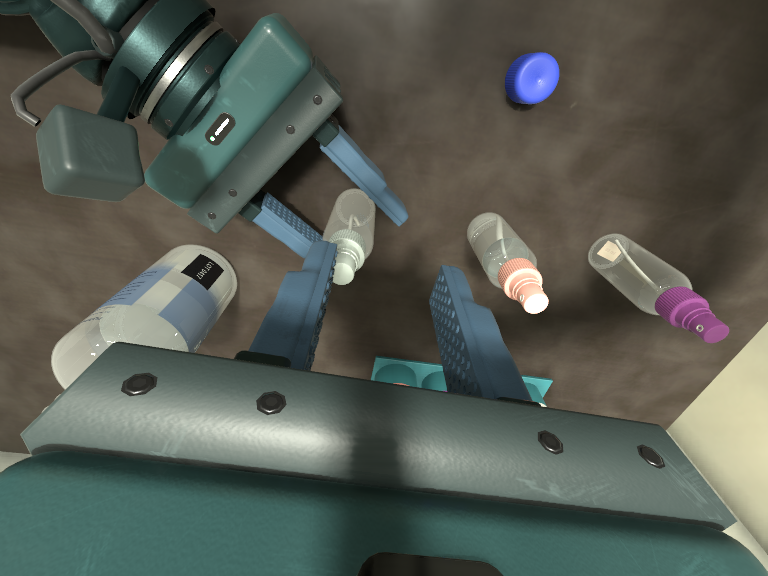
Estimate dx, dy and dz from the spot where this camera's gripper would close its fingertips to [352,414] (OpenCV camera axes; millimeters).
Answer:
(-6, 28, -94)

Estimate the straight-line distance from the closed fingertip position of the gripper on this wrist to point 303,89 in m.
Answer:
0.101

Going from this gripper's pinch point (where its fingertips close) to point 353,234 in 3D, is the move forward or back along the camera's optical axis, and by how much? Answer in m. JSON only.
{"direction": "forward", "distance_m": 0.050}

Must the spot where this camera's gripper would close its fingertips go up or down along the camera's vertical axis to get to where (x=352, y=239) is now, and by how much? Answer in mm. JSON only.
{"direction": "up", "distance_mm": 21}

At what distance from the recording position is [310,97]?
0.172m

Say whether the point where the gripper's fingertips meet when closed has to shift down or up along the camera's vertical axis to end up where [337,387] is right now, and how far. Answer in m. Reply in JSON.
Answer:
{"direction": "down", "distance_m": 0.025}

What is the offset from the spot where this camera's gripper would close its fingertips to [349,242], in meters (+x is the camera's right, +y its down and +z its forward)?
(-0.020, -0.019, 0.043)

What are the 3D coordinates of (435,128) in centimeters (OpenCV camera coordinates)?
(3.7, -11.5, 24.8)

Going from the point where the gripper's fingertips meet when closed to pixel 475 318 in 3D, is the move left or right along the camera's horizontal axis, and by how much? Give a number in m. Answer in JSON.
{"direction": "right", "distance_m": 0.030}

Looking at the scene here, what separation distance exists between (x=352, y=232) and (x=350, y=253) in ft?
0.067

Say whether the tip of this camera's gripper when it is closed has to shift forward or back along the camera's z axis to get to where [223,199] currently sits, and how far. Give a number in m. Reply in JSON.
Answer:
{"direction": "forward", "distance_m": 0.047}

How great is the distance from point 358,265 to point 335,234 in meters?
0.023

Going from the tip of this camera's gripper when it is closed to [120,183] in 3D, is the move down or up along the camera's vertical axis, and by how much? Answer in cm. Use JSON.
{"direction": "up", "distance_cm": 3.1}

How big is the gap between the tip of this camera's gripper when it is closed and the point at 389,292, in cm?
16.8

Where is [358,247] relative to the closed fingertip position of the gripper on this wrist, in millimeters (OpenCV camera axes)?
(-15, -17, 45)

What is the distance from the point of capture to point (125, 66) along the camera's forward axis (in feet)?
0.477

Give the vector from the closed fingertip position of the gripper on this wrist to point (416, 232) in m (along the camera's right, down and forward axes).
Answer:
(0.027, -0.040, 0.137)

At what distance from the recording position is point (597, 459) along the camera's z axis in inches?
2.45

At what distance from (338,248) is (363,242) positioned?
0.069 ft

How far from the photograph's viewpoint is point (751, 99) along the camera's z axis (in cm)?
23.9
